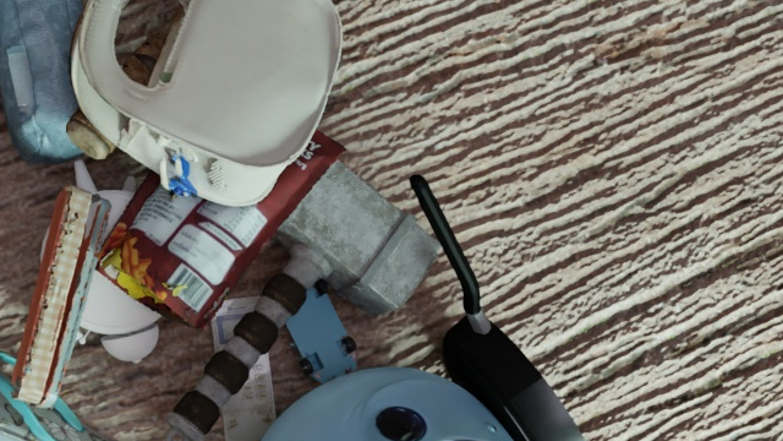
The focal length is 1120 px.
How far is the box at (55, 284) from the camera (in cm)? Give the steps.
Edges: (88, 190), (31, 407)
True size ≈ 18.3 cm
Apparent size = sqrt((88 - 31)^2 + (407 - 190)^2) = 224 px
Depth = focal length * true size / apparent size = 1120 * 18.3 / 224 = 91.5 cm
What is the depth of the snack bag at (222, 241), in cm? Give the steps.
Edges: (320, 133), (172, 317)
True size ≈ 19.7 cm
Apparent size = sqrt((320 - 172)^2 + (317 - 133)^2) = 236 px
Depth = focal length * true size / apparent size = 1120 * 19.7 / 236 = 93.5 cm
